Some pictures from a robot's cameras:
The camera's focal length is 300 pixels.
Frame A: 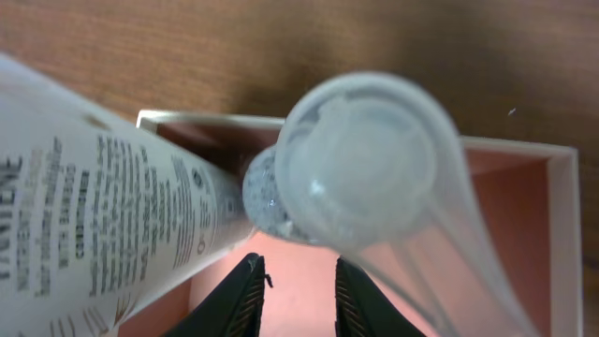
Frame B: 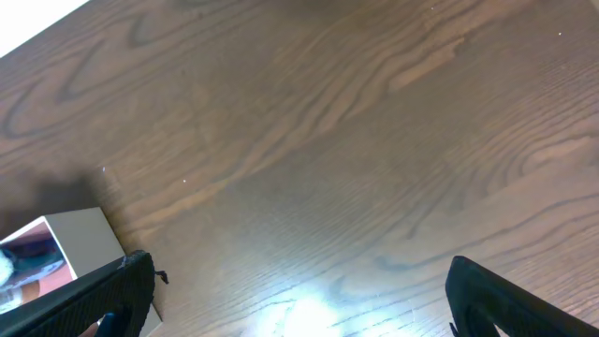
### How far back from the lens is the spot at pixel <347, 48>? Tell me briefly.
I'd say 41.4 centimetres.

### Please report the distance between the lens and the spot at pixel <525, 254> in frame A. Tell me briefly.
Looks like 13.4 centimetres.

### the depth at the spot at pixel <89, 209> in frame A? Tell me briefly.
The spot at pixel <89, 209> in frame A sits about 6.5 centimetres away.

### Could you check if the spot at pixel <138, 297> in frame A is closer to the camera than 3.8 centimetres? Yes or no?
No

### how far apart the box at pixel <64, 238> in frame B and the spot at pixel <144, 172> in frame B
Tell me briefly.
About 12.4 centimetres.

